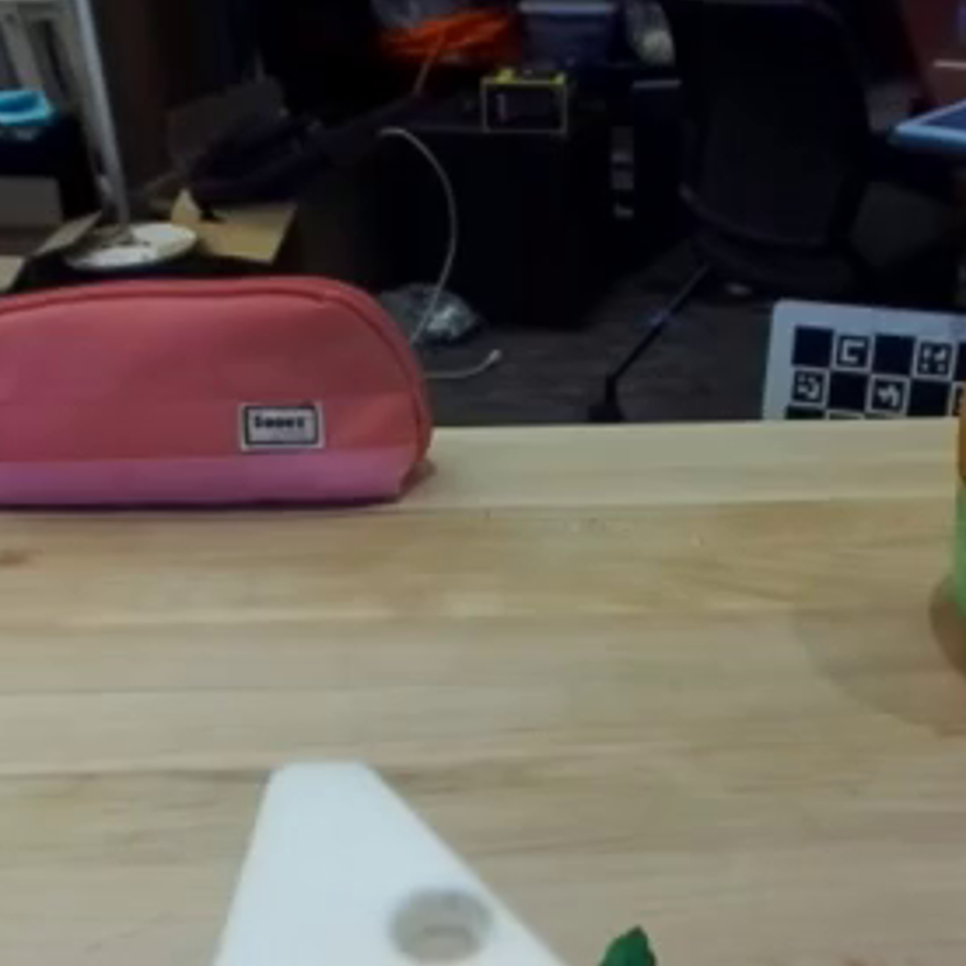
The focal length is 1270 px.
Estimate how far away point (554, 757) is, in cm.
45.2
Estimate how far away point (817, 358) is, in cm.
166.8
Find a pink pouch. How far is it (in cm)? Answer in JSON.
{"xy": [120, 393], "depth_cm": 58.3}
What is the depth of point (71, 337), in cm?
58.0
